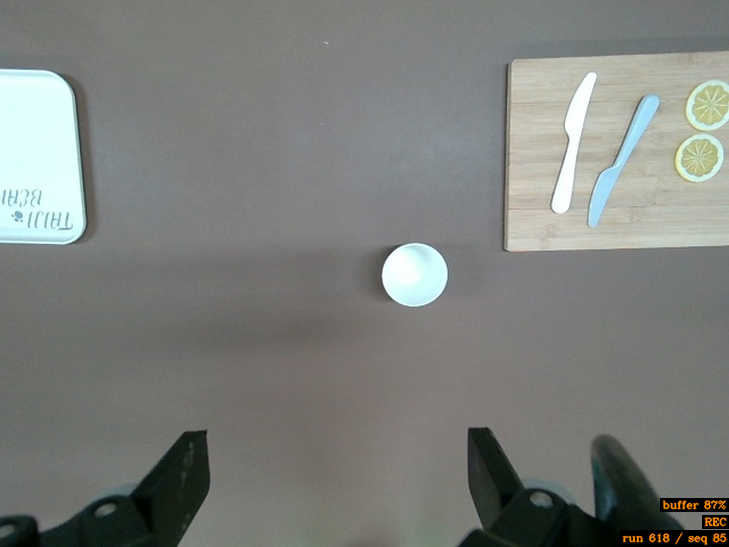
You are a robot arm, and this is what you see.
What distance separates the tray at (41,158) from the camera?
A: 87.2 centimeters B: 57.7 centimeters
B
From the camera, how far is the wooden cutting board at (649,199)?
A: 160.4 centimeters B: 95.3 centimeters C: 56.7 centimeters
C
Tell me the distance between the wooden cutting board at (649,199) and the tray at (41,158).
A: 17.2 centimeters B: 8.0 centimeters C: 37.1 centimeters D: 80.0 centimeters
D
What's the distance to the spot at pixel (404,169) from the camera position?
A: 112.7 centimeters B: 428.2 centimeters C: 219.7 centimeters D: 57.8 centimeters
D
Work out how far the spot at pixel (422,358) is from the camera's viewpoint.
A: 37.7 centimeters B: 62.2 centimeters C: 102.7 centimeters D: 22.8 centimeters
B
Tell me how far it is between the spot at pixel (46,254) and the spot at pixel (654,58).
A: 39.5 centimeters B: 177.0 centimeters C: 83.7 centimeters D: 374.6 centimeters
C
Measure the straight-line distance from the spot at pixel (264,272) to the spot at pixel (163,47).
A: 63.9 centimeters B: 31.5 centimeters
B
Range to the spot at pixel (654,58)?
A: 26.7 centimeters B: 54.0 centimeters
B
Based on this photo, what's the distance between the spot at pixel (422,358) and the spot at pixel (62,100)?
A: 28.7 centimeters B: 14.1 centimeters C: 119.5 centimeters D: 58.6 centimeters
D
